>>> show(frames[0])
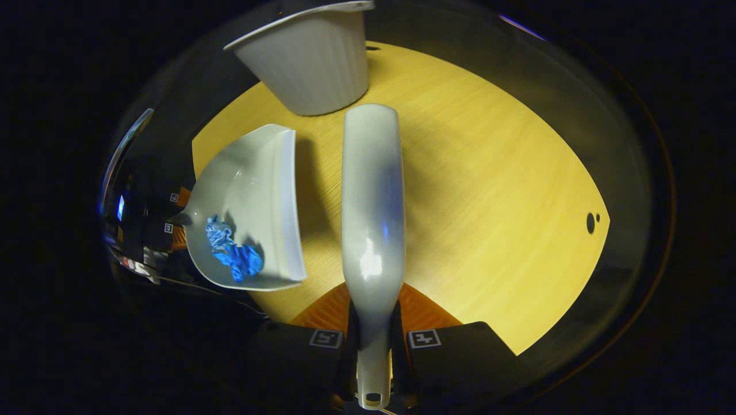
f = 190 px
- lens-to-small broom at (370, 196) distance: 9.4 cm
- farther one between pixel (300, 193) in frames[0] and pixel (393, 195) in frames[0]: pixel (300, 193) in frames[0]
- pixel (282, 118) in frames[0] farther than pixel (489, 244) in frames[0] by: 4.9 cm
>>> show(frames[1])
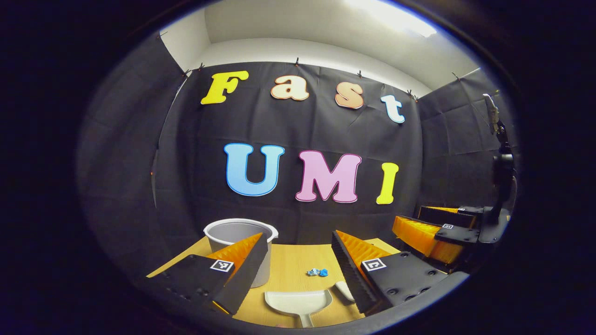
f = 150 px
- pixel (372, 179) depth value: 72.2 cm
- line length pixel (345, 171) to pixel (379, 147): 26.8 cm
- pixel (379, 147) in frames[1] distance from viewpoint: 72.7 cm
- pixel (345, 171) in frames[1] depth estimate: 69.8 cm
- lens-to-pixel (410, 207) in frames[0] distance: 22.8 cm
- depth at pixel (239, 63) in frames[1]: 64.3 cm
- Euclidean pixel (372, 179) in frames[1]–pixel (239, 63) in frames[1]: 111.2 cm
